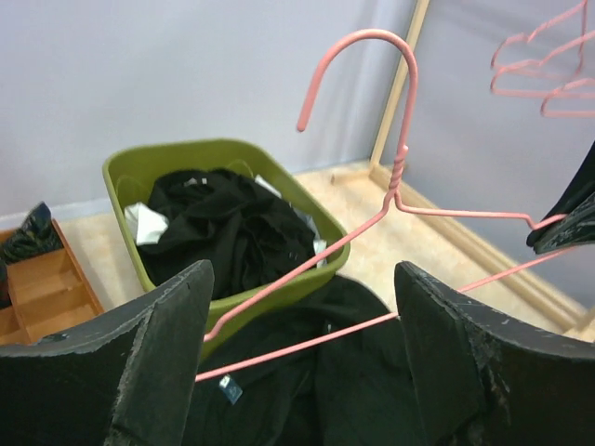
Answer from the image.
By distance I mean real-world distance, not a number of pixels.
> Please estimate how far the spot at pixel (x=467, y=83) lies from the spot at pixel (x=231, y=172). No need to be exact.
Around 0.63 m, point to point.
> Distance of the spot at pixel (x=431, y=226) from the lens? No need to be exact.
0.88 m from the camera.
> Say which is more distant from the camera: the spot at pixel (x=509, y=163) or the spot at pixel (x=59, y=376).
The spot at pixel (x=509, y=163) lies farther out.
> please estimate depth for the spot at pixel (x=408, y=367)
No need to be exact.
0.51 m from the camera.
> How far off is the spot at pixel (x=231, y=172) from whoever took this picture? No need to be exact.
Estimated at 0.65 m.
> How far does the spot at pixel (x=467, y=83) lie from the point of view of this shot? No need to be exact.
It's about 0.88 m away.
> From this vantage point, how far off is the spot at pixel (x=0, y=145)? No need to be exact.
I'd say 0.59 m.
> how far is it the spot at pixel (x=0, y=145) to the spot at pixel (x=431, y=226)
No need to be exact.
Estimated: 0.87 m.
